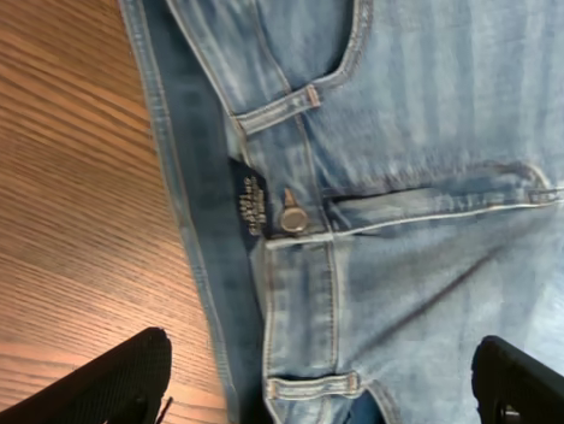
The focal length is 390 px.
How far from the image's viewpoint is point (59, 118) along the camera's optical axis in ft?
0.74

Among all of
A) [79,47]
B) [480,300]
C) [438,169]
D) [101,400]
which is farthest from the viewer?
[480,300]

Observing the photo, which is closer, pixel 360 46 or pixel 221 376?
pixel 360 46

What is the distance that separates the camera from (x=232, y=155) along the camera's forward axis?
0.24 m

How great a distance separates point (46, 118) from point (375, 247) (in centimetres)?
20.4

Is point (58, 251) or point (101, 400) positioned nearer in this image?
point (101, 400)

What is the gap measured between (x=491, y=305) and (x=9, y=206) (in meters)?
0.32

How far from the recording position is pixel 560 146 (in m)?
0.25

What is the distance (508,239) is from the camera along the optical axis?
26.0 centimetres

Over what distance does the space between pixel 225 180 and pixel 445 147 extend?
13.9 cm

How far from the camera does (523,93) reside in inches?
9.12

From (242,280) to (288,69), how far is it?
13.2cm

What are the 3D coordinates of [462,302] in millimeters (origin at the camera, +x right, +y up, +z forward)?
(132, -67, 273)

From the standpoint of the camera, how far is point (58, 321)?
25.6cm

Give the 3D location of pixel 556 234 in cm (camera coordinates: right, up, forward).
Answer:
(20.0, -1.6, 26.3)

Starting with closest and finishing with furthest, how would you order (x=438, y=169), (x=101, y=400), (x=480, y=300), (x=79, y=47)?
(x=101, y=400) → (x=79, y=47) → (x=438, y=169) → (x=480, y=300)

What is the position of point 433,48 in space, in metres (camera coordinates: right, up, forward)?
(0.089, 0.096, 0.220)

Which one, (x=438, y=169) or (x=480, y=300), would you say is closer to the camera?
(x=438, y=169)

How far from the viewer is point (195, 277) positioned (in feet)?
0.85

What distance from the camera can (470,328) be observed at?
0.28 m

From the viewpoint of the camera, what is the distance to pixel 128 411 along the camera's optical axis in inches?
3.32

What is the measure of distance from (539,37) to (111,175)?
0.887 ft

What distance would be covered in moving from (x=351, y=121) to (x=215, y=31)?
8.9cm
